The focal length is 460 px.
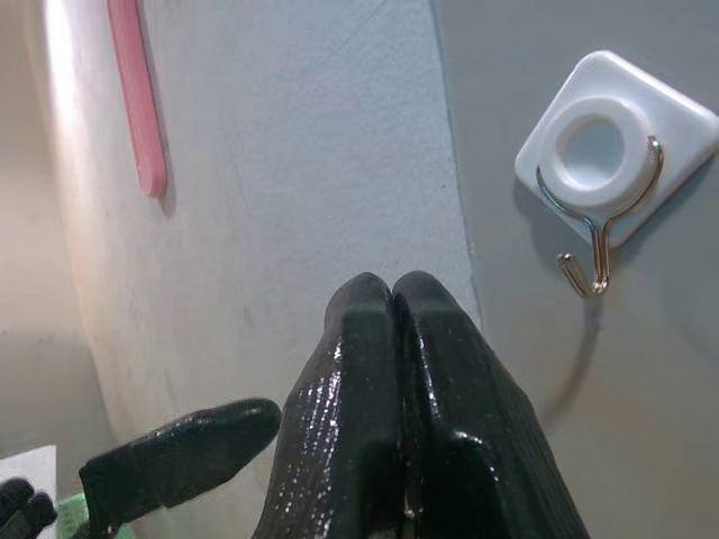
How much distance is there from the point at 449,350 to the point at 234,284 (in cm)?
34.9

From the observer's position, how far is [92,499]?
17.1 cm

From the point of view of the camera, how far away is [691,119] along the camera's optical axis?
102 mm

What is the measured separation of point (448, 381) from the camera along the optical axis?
6.2cm

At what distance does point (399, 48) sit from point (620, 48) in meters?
0.084

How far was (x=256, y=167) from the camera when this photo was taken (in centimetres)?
30.1

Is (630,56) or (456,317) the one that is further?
(630,56)

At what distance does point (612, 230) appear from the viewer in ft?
0.397

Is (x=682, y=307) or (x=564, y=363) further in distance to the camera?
(x=564, y=363)

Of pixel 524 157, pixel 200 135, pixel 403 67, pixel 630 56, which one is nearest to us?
pixel 630 56

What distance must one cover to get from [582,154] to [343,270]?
0.490 feet

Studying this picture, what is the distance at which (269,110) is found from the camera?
0.270 meters

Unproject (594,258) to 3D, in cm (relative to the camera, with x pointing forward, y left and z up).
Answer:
(12.8, -6.6, 0.1)

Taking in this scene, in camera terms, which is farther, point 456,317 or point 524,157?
point 524,157

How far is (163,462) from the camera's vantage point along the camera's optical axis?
176 mm

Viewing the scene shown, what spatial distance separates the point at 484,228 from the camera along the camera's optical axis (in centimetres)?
16.5

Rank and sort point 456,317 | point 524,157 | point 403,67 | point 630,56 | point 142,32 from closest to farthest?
1. point 456,317
2. point 630,56
3. point 524,157
4. point 403,67
5. point 142,32

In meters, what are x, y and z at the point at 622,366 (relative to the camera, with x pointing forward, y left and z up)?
(0.136, -0.079, -0.031)

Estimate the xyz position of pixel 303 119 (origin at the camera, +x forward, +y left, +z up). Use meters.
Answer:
(0.240, 0.030, 0.076)

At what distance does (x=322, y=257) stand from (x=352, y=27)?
4.71 inches

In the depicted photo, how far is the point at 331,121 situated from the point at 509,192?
0.103m

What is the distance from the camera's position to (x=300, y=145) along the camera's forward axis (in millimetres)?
249
